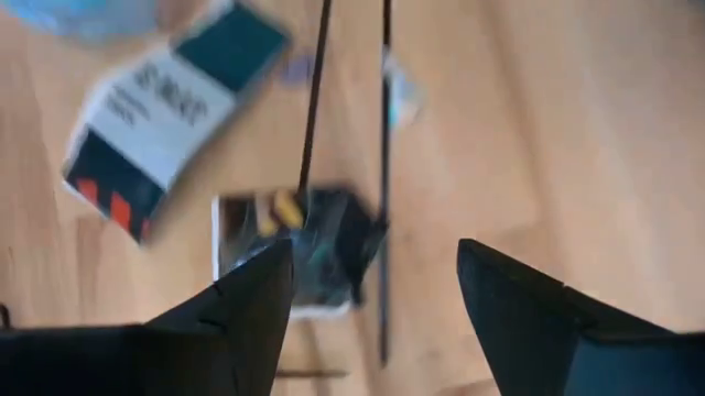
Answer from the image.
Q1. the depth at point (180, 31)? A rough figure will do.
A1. about 24 cm

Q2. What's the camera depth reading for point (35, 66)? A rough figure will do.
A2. about 25 cm

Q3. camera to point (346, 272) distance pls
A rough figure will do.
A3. about 22 cm

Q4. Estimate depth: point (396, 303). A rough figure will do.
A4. about 22 cm

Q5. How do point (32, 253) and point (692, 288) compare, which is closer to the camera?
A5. point (692, 288)

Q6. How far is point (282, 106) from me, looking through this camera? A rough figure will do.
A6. about 23 cm

